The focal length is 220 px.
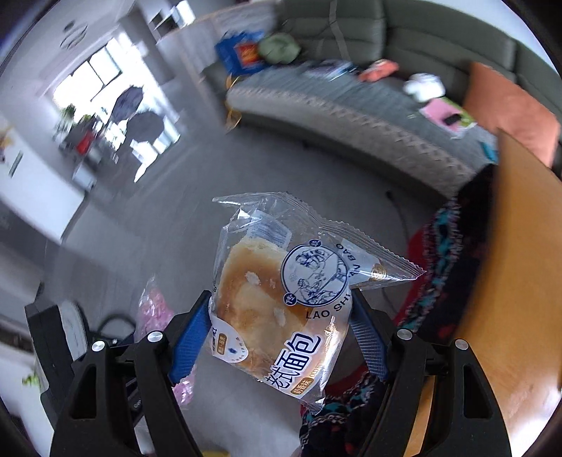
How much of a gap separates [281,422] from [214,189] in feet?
4.387

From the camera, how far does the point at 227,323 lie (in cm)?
10.6

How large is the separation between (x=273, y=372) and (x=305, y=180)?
1.133 metres

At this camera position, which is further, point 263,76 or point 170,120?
point 170,120

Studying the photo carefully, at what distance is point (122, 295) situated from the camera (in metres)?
1.143

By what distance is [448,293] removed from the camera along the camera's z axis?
0.327m

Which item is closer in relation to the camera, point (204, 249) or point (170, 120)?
point (204, 249)

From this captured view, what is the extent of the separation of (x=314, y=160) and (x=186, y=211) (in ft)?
2.845

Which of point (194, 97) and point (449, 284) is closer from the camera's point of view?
point (449, 284)

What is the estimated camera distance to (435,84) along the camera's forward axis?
0.608 m

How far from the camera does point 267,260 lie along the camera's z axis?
110mm

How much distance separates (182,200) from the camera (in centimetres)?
136.9

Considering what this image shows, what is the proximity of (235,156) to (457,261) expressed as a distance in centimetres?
141.3

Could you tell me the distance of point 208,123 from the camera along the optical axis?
62.39 inches

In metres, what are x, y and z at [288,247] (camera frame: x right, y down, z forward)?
(0.004, 0.006, 0.115)

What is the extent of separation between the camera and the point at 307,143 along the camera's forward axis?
128.0cm

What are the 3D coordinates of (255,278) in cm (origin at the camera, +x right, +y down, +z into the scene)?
(-1.3, 2.1, 10.7)
